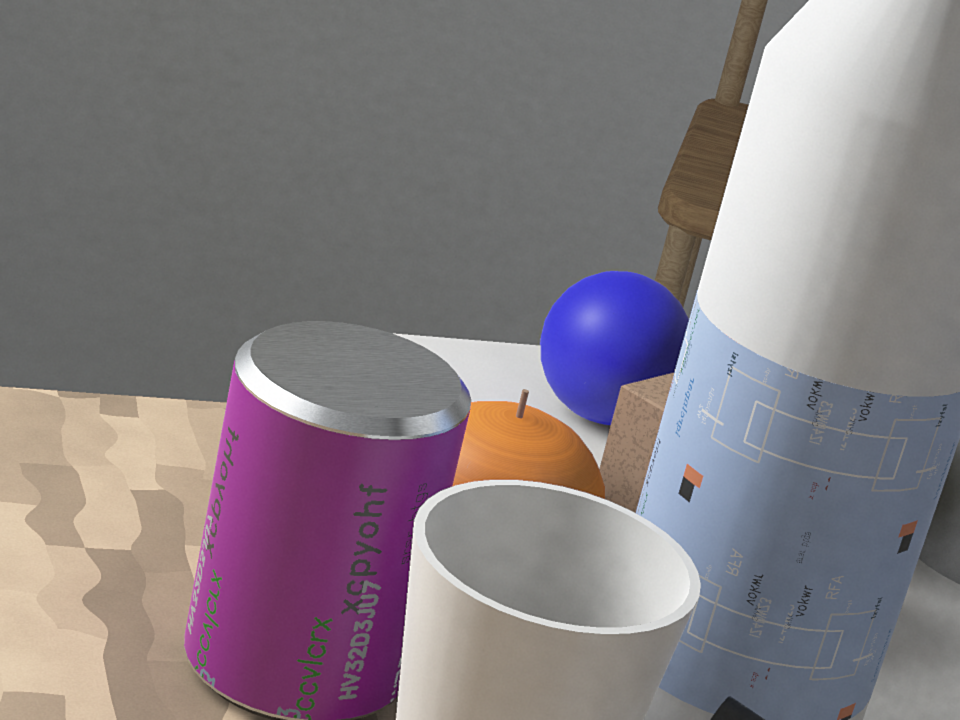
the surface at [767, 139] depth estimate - 58.6 cm
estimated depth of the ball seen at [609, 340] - 86.6 cm
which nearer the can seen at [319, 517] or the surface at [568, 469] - The can seen at [319, 517]
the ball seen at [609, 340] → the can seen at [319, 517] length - 27.3 cm
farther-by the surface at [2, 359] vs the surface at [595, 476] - 168.1 cm
